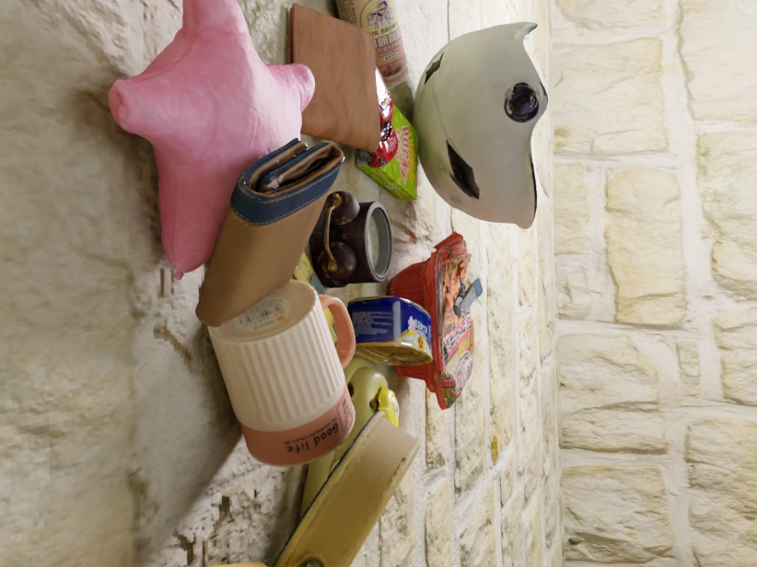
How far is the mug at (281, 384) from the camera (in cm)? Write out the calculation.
Opposite edges: (290, 279), (290, 466)
True span ≈ 13.4 cm
Apparent span = 466 - 279 = 187 px
Focal length ≈ 850 px
Depth = focal length × true span / apparent span = 850 × 13.4 / 187 = 60.9 cm
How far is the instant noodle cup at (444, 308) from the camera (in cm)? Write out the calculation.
Opposite edges: (437, 244), (452, 405)
True span ≈ 19.3 cm
Apparent span = √((452 - 437)² + (405 - 244)²) = 162 px
Depth = focal length × true span / apparent span = 850 × 19.3 / 162 = 101.3 cm
